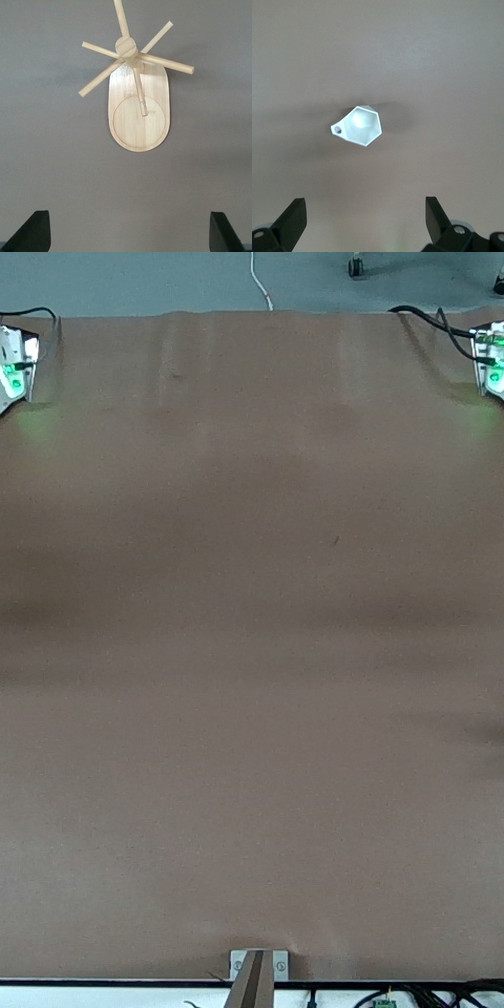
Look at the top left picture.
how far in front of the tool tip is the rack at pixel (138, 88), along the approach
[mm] 291 millimetres in the pointing direction.
